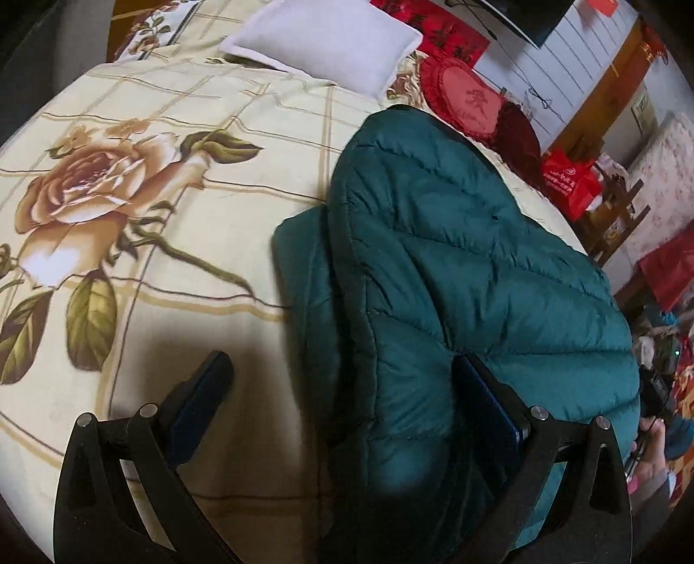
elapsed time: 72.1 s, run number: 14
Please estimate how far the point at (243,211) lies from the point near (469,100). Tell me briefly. Looks like 1.001 meters.
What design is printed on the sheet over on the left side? It has a large brown and peach rose with green leaves over a grid of tan lines.
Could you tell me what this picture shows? A gripper reaches over a bed where a folded, dark teal quilted garment lies on a cream floral sheet, with cushions and a cluttered room behind it.
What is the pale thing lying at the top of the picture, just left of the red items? A white pillow or cushion
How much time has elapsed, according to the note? 72.1 s
